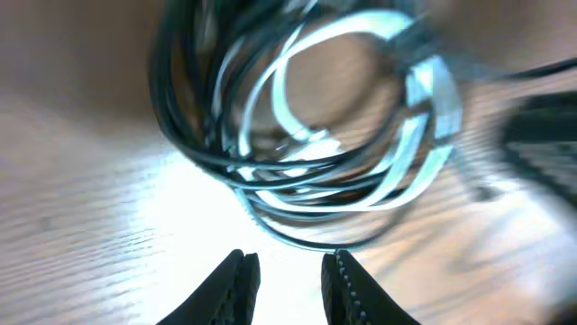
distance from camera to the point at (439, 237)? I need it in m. 0.226 metres
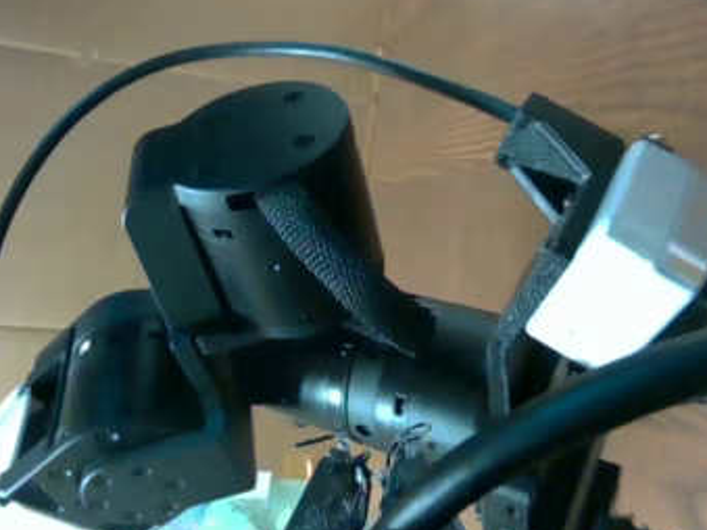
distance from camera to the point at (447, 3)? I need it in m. 0.802 metres
